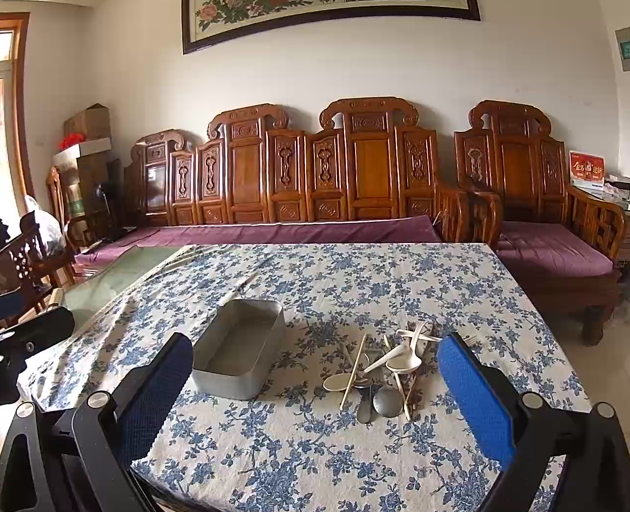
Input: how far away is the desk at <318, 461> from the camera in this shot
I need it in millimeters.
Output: 312 millimeters.
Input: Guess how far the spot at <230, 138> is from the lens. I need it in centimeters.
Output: 165.1 centimeters.
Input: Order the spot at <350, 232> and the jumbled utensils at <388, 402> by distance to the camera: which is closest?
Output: The jumbled utensils at <388, 402>.
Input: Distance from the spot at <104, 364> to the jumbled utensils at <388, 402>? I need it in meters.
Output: 0.541 meters.
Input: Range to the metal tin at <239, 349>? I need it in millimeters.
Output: 530 millimeters.
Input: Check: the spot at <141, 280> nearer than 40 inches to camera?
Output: Yes.
